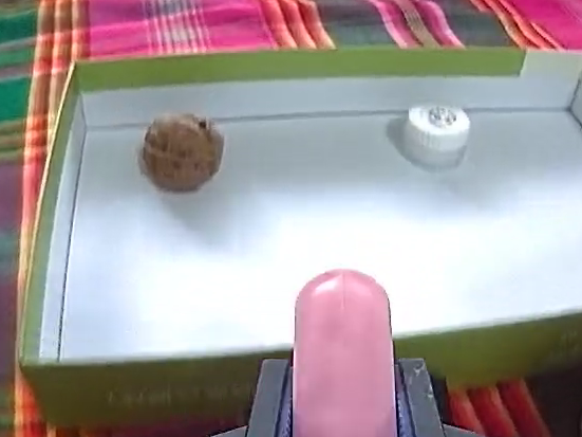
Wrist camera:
Locate the small white cap at pixel <437, 133> first; is the shallow green-edged box at pixel <237, 379> on its left or right side in the image? left
For the small white cap at pixel <437, 133> to reach the pink clip at pixel <342, 395>, which vertical direction in the image does it need to move? down
For the walnut at pixel <184, 151> to reach the pink clip at pixel <342, 395>, which vertical direction in the image does it need to move? down
